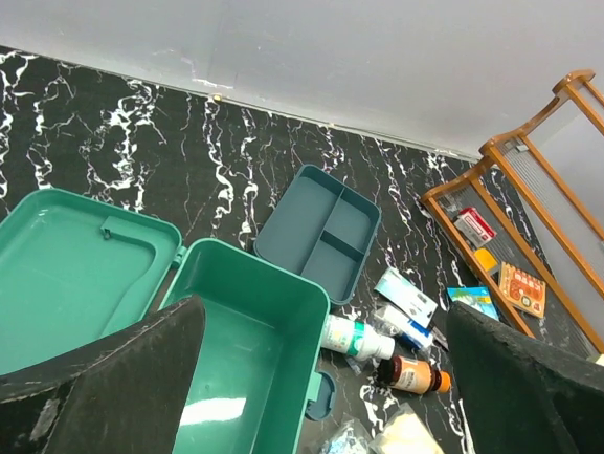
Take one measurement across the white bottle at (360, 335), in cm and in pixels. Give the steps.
Physical size ≈ 4.3 cm
Endpoints: (353, 355), (364, 324)
Size in the image = √((364 − 353)² + (355 − 324)²) = 33 px
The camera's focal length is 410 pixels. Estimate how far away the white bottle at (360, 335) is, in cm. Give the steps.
Distance = focal length × physical size ÷ size in the image = 410 × 4.3 ÷ 33 = 53.4 cm
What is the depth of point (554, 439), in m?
0.076
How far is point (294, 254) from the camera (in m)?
0.605
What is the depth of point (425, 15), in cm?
66.3
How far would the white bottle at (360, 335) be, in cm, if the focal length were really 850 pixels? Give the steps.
Distance = focal length × physical size ÷ size in the image = 850 × 4.3 ÷ 33 = 110.8 cm
